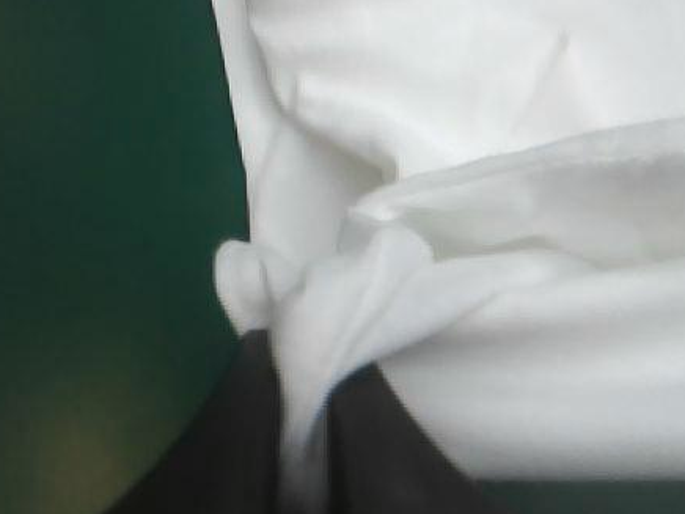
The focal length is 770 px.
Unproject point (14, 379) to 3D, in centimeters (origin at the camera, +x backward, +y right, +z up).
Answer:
(-24.4, -10.2, -3.8)

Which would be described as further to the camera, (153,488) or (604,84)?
(604,84)

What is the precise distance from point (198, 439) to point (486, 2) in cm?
18.2

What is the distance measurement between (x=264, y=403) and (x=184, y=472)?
0.053 ft

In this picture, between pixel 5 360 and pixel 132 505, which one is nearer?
pixel 132 505

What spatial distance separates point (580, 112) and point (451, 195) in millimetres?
43

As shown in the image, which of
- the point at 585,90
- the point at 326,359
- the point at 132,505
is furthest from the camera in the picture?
the point at 585,90

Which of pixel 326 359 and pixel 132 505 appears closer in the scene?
pixel 132 505

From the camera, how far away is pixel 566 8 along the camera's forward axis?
0.23 m

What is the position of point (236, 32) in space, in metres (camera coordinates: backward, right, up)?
(-0.243, -0.034, 0.072)

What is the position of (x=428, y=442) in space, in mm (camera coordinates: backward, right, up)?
(-88, 9, -20)

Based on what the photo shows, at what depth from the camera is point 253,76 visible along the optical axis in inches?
9.43

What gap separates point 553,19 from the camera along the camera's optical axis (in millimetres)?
226

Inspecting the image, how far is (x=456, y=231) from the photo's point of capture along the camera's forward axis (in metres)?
0.21

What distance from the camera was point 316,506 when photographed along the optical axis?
0.359 feet

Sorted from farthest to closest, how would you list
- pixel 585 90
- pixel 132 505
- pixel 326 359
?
pixel 585 90, pixel 326 359, pixel 132 505

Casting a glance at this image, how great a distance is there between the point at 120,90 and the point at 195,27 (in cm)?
3.2

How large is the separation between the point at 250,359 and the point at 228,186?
0.14 metres

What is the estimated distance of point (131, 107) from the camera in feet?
0.81

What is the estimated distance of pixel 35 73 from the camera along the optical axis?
251 mm

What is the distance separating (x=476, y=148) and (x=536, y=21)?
44 millimetres

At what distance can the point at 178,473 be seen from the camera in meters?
0.08

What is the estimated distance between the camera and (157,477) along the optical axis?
0.259ft
